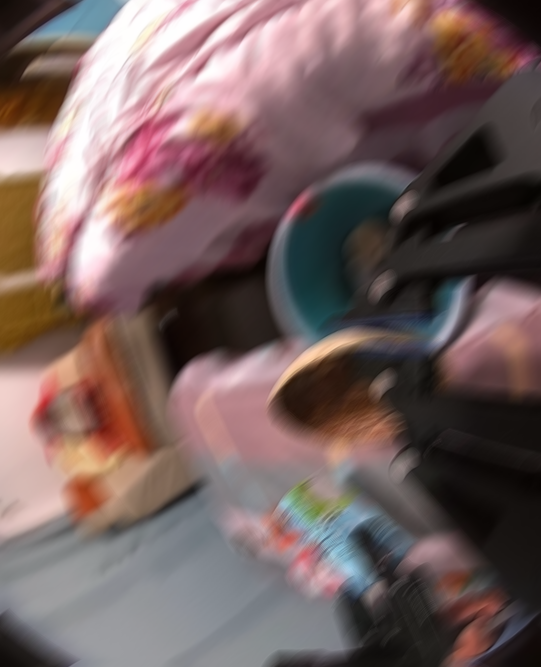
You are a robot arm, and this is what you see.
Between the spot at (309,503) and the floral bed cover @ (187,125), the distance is 0.38 meters.
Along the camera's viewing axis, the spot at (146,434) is 0.97 meters out.
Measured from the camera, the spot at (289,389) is 0.14 meters away.
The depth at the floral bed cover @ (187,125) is 0.19 meters.
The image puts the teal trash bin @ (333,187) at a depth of 0.25 meters.
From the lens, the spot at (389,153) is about 0.29 meters away.
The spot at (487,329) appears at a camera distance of 0.19 meters.
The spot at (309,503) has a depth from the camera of 0.17 meters.
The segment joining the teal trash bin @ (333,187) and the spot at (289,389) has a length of 0.24 meters.
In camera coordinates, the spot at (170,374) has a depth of 1.25 meters.
